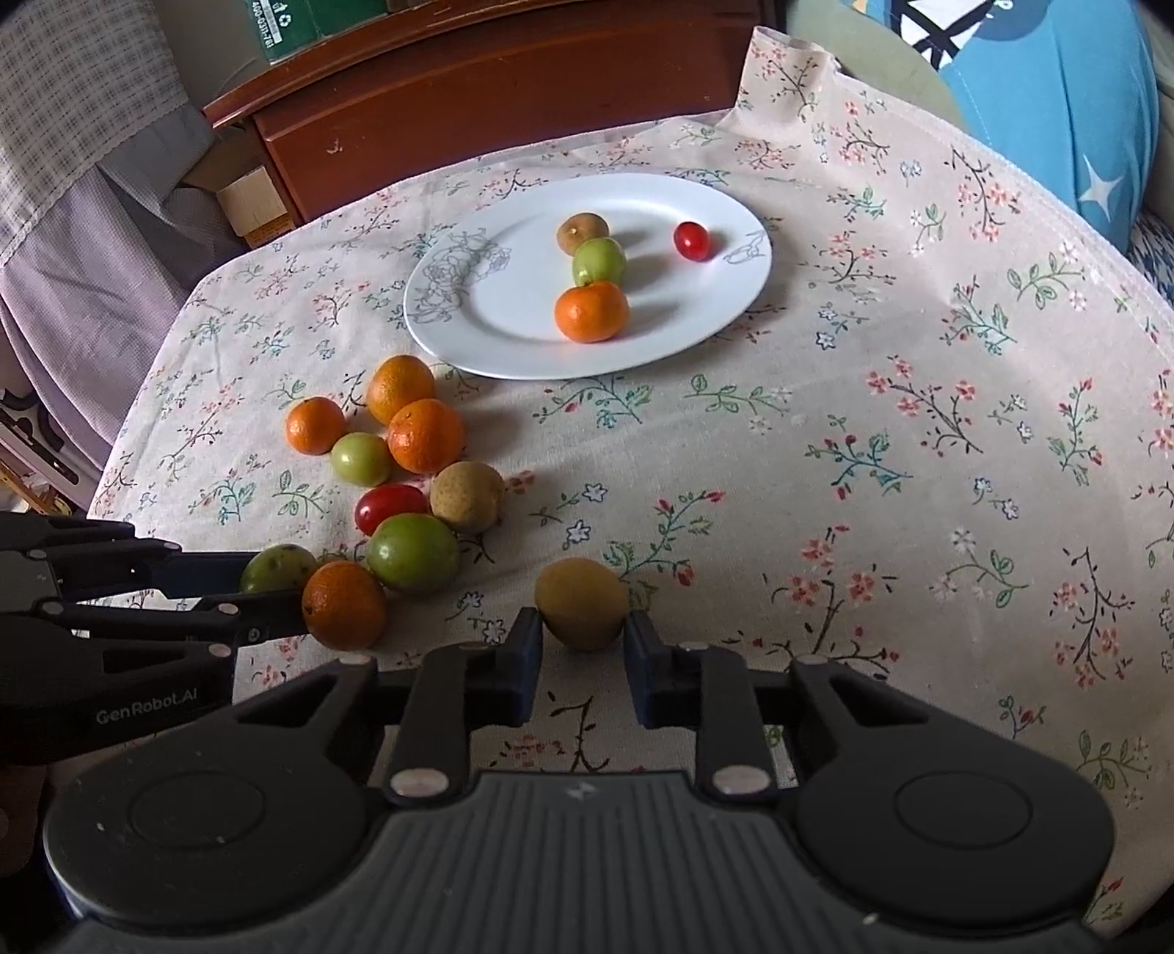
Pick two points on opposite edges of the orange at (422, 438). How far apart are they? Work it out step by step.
Real size ≈ 3.3 cm
Edge pixels: (393, 458), (458, 415)
Size in pixels = √((458 − 393)² + (458 − 415)²) = 78 px
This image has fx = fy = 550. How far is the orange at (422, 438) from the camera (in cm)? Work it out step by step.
Depth = focal length × real size / size in pixels = 550 × 3.3 / 78 = 23.3 cm
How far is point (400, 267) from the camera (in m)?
0.336
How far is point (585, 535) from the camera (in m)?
0.200
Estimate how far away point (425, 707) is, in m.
0.074
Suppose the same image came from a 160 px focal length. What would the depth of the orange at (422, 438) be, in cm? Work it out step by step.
Depth = focal length × real size / size in pixels = 160 × 3.3 / 78 = 6.8 cm
